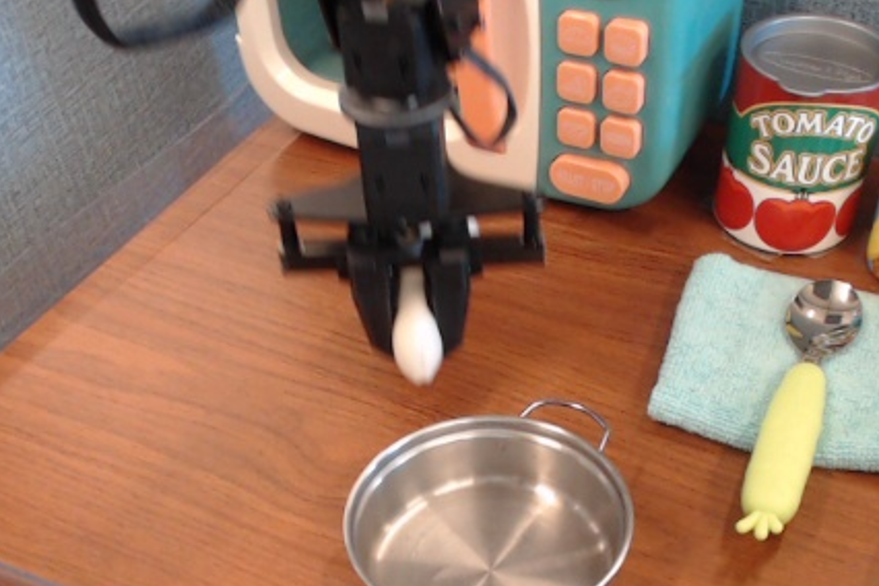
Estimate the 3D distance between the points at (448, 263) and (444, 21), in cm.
9.3
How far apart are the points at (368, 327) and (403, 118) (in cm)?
9.5
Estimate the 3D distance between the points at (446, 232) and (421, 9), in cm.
9.0
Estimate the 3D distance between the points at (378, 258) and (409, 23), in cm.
9.5
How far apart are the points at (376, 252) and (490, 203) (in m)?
0.047
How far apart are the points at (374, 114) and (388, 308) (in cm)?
9.0
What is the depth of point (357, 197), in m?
0.468
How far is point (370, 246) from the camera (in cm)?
47.0
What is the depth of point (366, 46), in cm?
41.2
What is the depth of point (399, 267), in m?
0.480
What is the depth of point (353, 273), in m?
0.471
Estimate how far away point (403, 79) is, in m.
0.417
